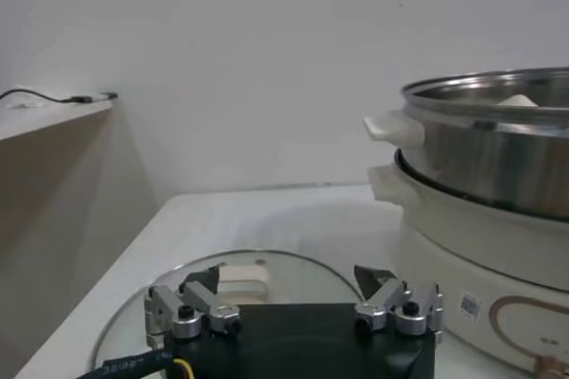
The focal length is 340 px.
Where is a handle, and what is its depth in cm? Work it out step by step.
Location: (396, 129)
Edges: (366, 128), (423, 128)
Apparent size = 423 - 366 = 57 px
Real size ~ 5.0 cm
Depth = focal length * real size / apparent size = 340 * 5.0 / 57 = 29.8 cm
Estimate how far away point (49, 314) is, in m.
0.916
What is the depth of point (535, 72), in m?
0.406
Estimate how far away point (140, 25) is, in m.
0.628
